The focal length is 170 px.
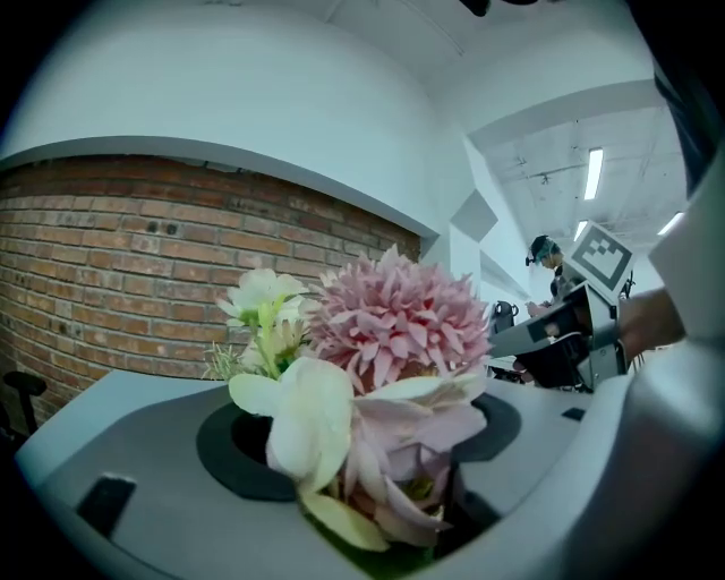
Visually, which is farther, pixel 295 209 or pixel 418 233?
pixel 418 233

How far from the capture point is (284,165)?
0.415m

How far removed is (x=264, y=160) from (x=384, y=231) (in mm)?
561

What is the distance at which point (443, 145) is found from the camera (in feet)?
2.622

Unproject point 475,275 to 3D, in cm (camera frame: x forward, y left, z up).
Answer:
(93.2, -66.5, 7.5)

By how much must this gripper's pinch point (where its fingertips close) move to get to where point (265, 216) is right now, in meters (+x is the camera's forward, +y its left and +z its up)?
(0.381, 0.334, 0.287)

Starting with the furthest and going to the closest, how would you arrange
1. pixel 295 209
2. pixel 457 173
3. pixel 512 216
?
pixel 512 216, pixel 457 173, pixel 295 209

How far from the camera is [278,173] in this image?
0.447 meters

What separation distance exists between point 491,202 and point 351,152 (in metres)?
0.819

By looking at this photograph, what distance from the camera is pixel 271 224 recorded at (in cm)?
50.3

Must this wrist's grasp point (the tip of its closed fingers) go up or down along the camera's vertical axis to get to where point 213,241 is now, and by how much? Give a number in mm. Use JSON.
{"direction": "up", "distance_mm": 191}

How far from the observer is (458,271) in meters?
0.810

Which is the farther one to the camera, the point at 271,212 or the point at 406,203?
the point at 406,203

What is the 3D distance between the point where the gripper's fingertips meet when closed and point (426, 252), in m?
0.889

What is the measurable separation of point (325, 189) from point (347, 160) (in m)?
0.131

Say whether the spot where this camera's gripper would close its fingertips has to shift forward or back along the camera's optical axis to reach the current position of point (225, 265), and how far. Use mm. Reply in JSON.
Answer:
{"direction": "forward", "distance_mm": 315}

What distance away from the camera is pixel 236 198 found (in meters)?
0.433

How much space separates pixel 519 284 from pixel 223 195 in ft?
10.982

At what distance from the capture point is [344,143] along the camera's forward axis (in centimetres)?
50.9

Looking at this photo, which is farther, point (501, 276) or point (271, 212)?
point (501, 276)

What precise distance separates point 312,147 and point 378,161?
28.1 cm

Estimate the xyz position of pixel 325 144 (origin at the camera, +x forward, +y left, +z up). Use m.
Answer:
(0.467, 0.132, 0.482)

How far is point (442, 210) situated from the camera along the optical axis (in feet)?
2.684

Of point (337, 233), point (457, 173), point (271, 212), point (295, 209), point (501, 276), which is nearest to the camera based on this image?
point (271, 212)

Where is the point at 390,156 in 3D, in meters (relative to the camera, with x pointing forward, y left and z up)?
(0.637, -0.109, 0.575)

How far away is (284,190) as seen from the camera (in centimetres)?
52.3

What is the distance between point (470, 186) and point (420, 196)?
10.19 inches
